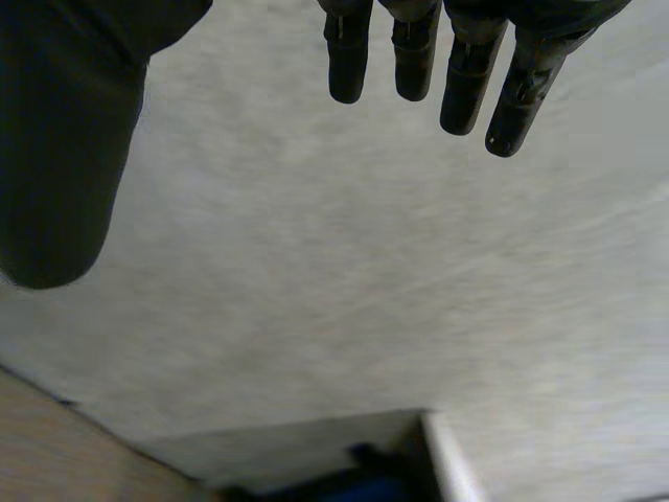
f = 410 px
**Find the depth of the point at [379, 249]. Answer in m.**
0.744 meters.

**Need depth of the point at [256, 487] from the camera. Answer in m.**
1.350 meters.

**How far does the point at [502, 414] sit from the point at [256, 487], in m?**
0.822 meters.

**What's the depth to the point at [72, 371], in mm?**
926 millimeters.

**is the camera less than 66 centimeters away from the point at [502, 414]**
Nope.

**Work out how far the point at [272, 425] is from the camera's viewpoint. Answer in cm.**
110.7 centimeters.

